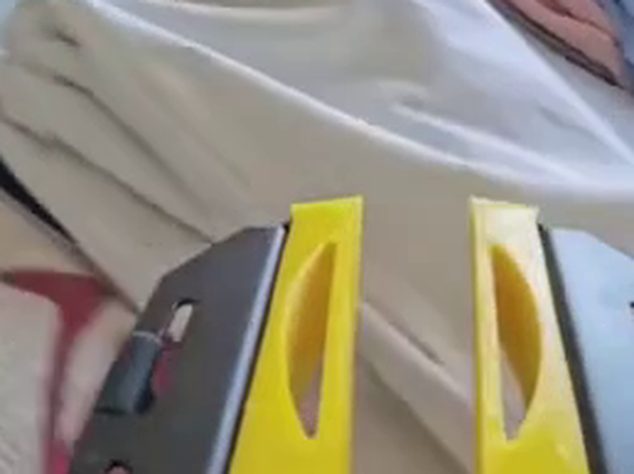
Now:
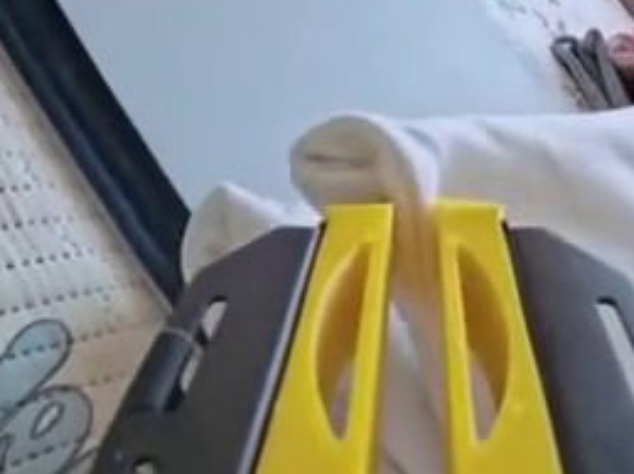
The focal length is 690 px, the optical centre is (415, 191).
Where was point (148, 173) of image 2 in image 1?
out of view
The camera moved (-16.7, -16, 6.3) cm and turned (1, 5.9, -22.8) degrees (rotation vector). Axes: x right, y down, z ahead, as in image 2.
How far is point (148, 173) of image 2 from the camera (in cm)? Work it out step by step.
In image 1: out of view, so can't triangulate
Estimated depth ≈ 27.4 cm
